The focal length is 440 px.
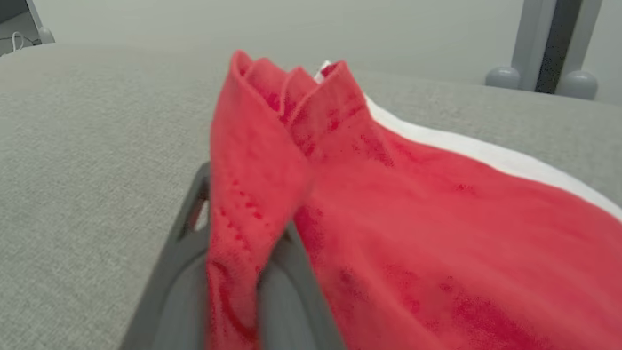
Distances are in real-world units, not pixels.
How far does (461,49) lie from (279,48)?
0.294m

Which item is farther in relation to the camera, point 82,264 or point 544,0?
point 544,0

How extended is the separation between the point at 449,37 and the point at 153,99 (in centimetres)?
46.5

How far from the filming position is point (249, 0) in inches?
29.33

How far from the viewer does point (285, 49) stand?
0.772 m

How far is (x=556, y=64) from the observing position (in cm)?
64.9

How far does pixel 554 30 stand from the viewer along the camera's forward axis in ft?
2.051

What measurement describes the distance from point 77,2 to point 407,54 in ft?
2.409

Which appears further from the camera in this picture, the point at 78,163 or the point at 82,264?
the point at 78,163

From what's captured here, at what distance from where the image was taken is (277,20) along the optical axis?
2.451 feet

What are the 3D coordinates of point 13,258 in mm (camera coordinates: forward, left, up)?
(202, 153, -43)

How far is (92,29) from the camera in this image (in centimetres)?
95.0

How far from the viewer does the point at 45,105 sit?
0.359 meters

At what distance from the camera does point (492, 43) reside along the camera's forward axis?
63.9cm

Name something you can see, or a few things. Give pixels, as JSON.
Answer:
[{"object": "red cloth", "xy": [426, 280]}]

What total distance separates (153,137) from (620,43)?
58.5cm

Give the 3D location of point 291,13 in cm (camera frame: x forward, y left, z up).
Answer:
(72.8, 3.6, 26.7)

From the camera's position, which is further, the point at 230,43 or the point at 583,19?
the point at 230,43
